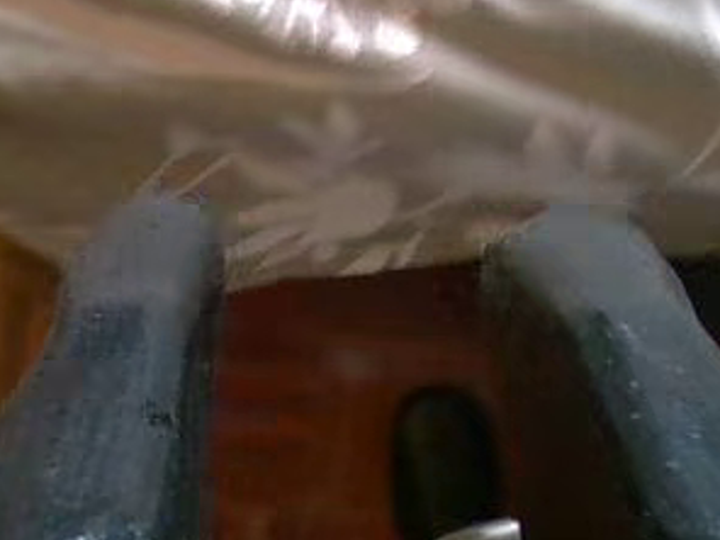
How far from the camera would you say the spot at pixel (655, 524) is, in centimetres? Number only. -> 6.4
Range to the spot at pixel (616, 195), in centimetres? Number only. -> 31.8
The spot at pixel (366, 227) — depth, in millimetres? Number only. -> 360
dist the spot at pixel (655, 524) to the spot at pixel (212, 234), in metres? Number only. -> 0.052
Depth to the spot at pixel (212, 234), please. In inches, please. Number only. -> 3.9
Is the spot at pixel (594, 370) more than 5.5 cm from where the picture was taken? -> Yep
